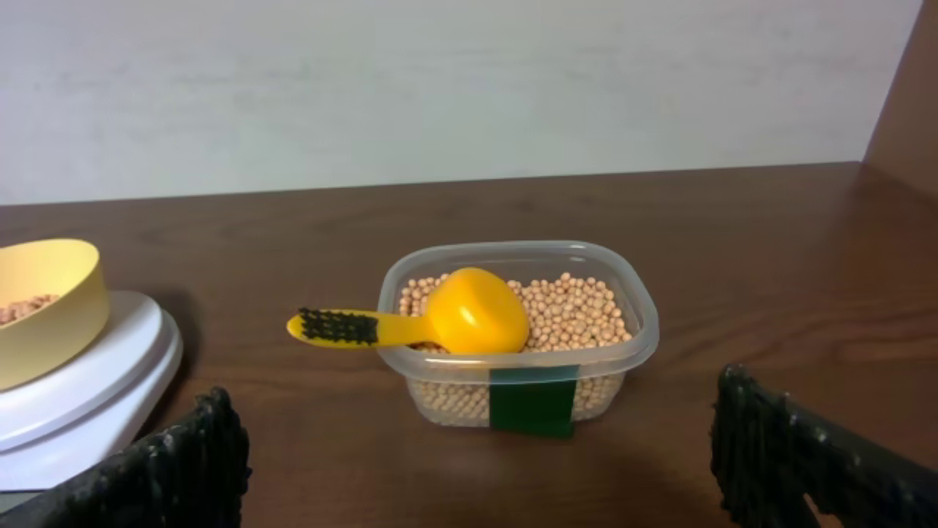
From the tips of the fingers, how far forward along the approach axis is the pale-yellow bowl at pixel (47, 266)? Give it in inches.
about 9.2in
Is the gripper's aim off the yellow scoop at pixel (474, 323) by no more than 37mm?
no
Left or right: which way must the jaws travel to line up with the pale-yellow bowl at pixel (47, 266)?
left
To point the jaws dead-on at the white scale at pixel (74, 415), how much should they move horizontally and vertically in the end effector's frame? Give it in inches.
left: 8.8in; down: 4.7in
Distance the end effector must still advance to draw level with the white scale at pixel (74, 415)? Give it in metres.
about 0.134m
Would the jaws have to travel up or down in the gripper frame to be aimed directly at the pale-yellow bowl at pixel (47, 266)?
down
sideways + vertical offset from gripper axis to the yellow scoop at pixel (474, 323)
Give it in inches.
right: 0.2in; down: 2.8in
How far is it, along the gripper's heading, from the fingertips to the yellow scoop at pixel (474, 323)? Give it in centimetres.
about 15.7cm
